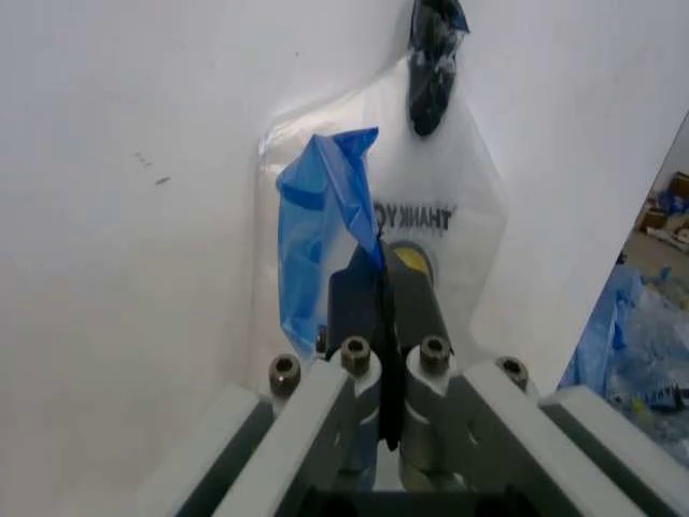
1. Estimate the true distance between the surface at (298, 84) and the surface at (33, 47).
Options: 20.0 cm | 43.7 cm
20.0 cm
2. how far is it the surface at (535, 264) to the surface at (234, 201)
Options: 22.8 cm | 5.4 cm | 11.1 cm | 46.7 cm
46.7 cm
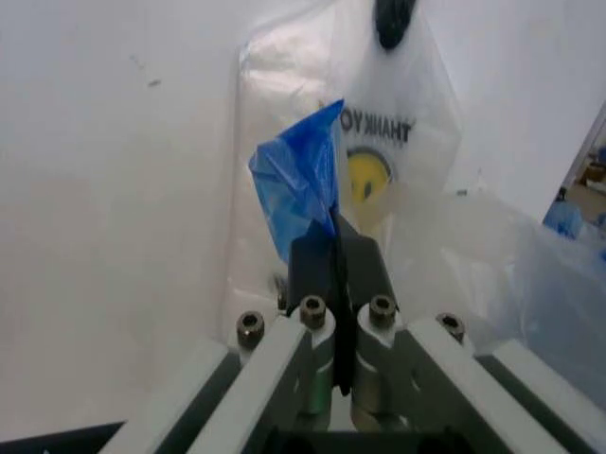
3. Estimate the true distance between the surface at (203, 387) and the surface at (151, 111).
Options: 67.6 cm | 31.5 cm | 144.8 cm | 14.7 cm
31.5 cm
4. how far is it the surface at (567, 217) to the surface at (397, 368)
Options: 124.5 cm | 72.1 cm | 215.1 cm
124.5 cm
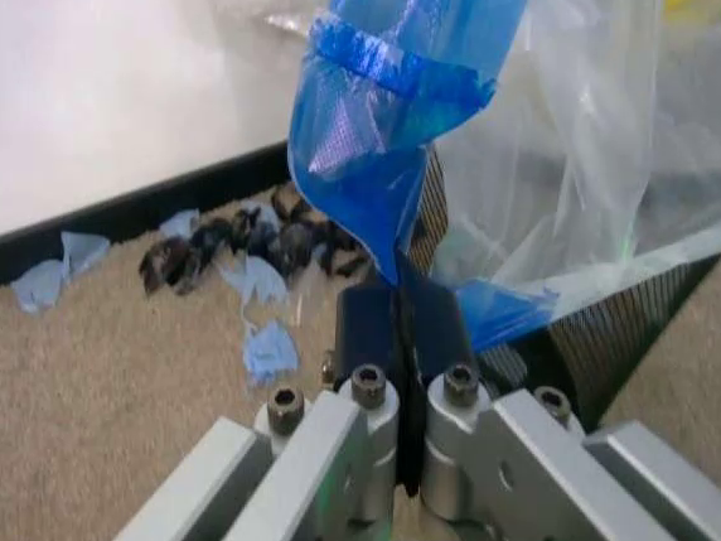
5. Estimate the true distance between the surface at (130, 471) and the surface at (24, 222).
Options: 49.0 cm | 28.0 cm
28.0 cm
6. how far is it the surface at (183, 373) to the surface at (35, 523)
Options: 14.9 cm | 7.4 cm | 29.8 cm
14.9 cm
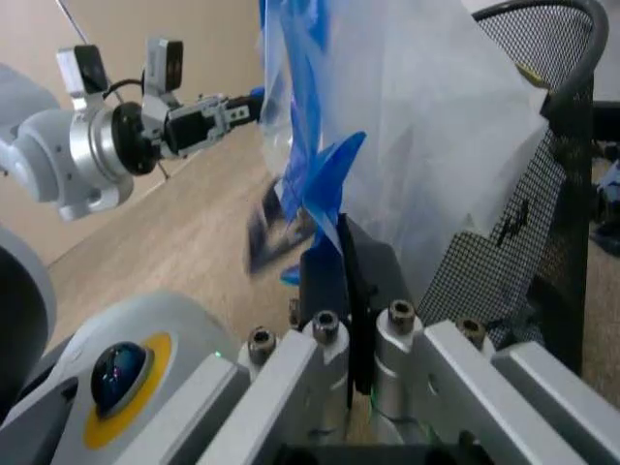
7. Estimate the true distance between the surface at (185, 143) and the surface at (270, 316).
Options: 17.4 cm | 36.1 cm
36.1 cm
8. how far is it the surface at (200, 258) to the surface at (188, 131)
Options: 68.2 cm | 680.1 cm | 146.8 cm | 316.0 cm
68.2 cm
